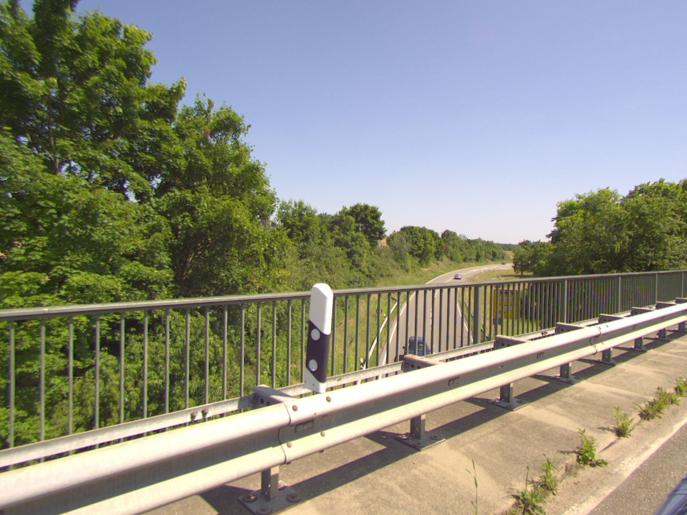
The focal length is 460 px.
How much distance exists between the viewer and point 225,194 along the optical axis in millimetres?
17068

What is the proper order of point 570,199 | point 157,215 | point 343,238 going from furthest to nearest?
point 343,238 → point 570,199 → point 157,215

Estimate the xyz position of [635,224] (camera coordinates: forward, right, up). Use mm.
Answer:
(26387, 16411, 1809)

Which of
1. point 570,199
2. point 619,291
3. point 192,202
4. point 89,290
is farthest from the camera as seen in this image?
point 570,199

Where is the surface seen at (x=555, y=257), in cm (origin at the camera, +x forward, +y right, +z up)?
(3375, 1534, 1)

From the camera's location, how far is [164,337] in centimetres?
1598

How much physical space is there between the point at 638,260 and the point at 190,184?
25.4 metres

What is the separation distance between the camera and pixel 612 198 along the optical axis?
30.4m

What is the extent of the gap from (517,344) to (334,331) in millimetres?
16434

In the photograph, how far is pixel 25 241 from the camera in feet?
35.3

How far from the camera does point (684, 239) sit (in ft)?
85.7

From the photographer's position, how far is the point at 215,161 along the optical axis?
17610mm

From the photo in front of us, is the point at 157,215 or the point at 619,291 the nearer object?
the point at 619,291

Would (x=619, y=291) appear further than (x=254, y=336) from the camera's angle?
No

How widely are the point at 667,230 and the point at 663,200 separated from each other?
1.96 metres

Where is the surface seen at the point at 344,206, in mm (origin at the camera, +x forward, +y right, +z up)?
(74899, 80, 7962)

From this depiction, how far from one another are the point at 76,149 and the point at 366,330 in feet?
114

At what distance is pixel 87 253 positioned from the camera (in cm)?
1115

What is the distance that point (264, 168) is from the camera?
16125 mm

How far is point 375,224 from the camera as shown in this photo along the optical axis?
72117 mm

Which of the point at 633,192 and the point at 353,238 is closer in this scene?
the point at 633,192

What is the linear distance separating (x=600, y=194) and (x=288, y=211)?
76.3ft

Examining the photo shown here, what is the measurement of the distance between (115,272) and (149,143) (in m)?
4.83
